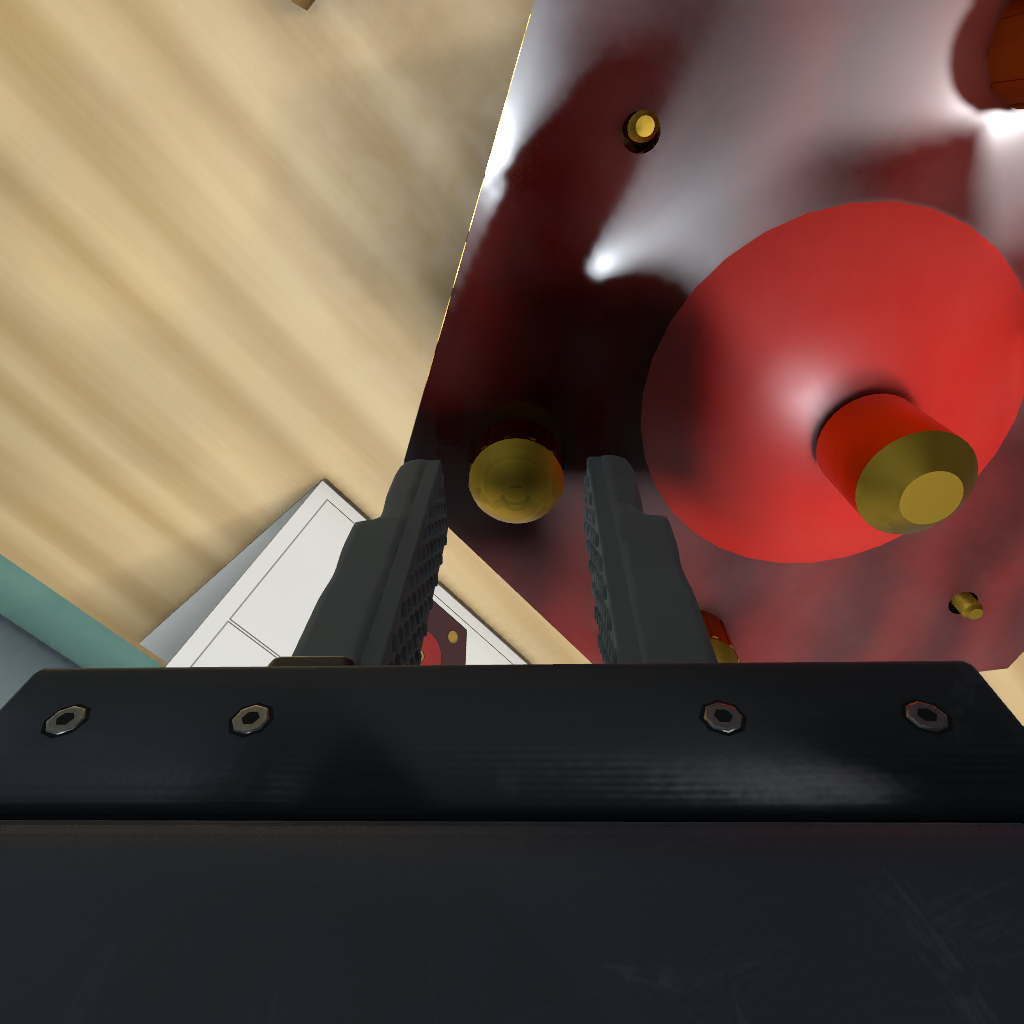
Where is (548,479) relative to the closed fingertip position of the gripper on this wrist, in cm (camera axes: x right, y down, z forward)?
(0.9, -0.4, 0.5)

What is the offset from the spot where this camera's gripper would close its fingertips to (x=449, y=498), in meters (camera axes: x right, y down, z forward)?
(-0.019, 0.001, 0.030)

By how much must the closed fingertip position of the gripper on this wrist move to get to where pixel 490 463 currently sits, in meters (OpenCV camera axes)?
(-0.006, -0.008, 0.004)

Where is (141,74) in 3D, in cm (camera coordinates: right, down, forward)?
(-16.4, -19.4, 29.3)

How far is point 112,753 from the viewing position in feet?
0.22

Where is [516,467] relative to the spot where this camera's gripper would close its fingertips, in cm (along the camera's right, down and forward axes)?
(0.0, -0.7, 0.2)

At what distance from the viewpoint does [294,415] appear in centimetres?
36.9

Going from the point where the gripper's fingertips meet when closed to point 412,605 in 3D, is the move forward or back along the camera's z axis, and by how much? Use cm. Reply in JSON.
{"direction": "back", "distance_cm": 4.6}

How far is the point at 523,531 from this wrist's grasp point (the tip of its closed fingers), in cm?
3.6

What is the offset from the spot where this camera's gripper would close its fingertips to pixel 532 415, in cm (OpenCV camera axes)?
(0.5, -2.2, 1.6)

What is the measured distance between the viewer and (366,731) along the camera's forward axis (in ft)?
0.23

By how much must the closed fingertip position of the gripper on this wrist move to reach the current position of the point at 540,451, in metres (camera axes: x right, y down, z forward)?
(0.006, -0.011, 0.005)

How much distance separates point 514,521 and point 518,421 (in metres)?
0.03

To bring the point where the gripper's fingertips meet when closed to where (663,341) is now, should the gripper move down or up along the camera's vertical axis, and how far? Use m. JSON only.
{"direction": "up", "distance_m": 0.039}

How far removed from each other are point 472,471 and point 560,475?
0.02 metres

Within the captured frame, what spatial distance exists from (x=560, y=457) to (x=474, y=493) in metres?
0.03

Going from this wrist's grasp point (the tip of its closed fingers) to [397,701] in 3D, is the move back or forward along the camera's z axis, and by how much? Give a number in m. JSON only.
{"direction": "back", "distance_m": 0.091}

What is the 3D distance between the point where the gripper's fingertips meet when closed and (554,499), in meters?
0.01

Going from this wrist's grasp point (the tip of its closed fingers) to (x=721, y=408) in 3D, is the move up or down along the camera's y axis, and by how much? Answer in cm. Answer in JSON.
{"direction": "up", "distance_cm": 2.2}

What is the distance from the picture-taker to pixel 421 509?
0.14 meters
